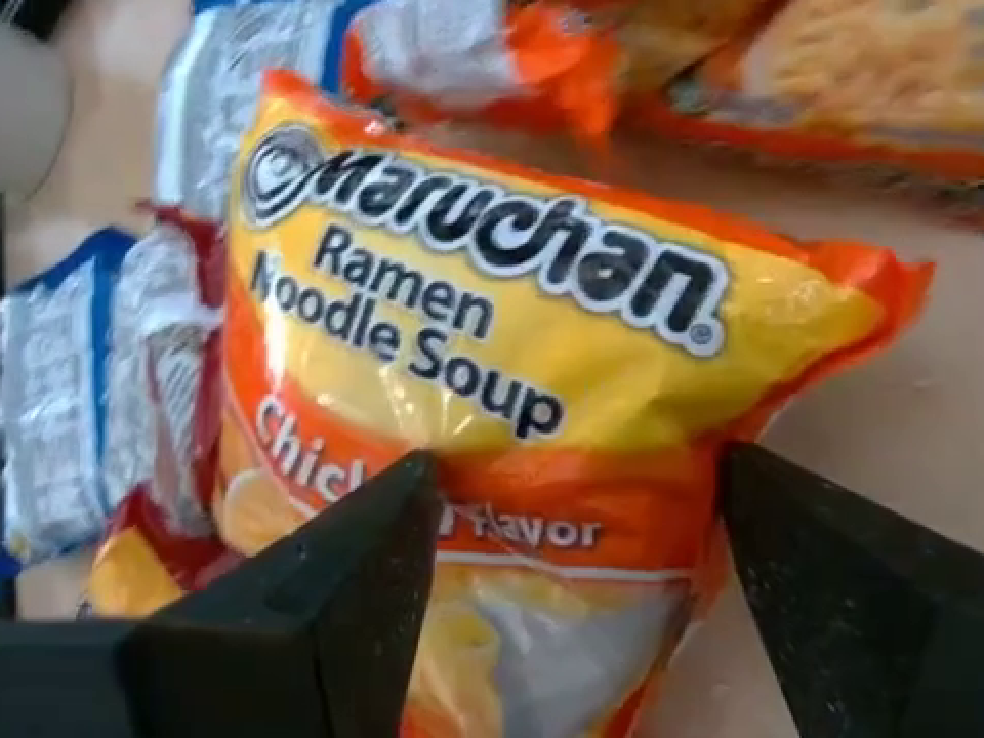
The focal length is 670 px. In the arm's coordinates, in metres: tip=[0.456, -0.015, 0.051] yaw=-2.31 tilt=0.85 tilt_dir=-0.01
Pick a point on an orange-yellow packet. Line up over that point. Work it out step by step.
Orange-yellow packet: at (519, 411)
Spot straight below the gripper: (581, 482)
Offset right in the picture ≈ 0.000 m
Offset up in the picture ≈ 0.010 m
Picture right, in the arm's axes = (cos(yaw), sin(yaw)) = (cos(-2.31), sin(-2.31)) = (-0.674, -0.739)
Picture up, in the arm's axes = (-sin(yaw), cos(yaw)) = (0.739, -0.674)
Move = offset right × picture right + offset up × picture up = 0.000 × (-0.674, -0.739) + 0.010 × (0.739, -0.674) = (0.007, -0.007) m
New position = tip + move = (0.456, -0.015) + (0.007, -0.007) = (0.463, -0.022) m
Distance to move = √(0.007² + (-0.007)²) = 0.010 m
Lined up already (within 0.02 m)? 0.010 < 0.02, so yes
